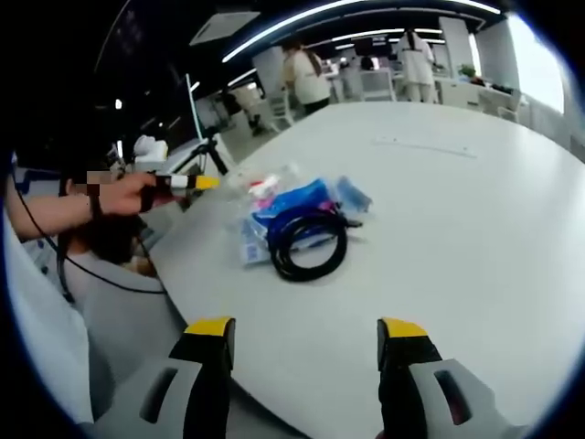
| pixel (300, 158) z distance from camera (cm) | 50.4 |
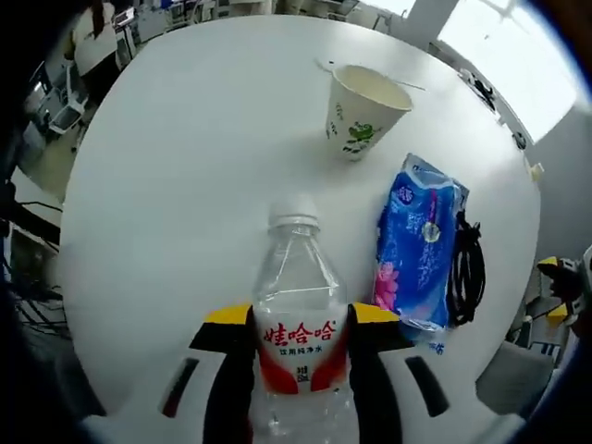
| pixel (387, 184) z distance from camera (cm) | 18.9 |
